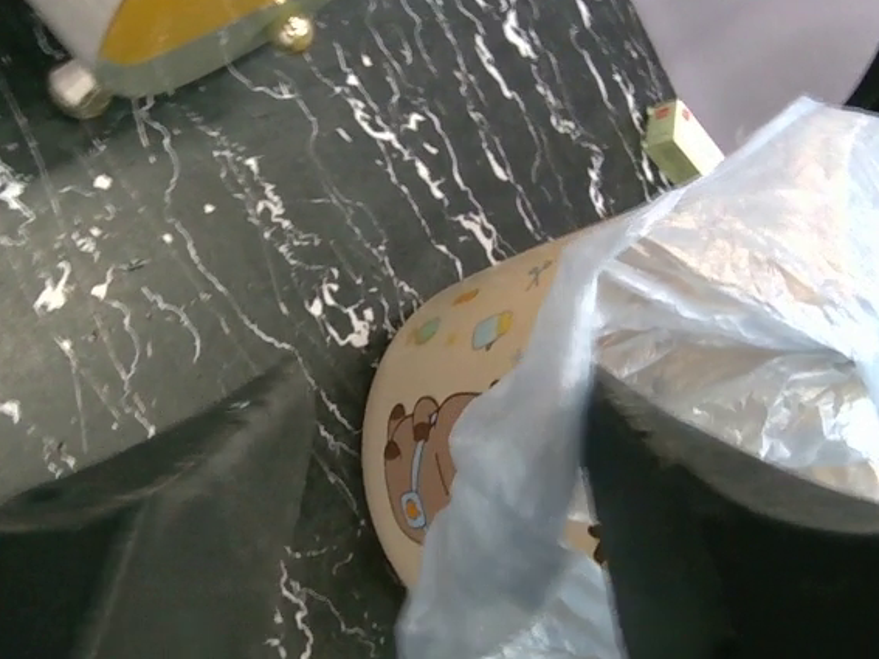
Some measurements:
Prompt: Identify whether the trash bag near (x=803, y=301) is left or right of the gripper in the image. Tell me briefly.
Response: My answer: right.

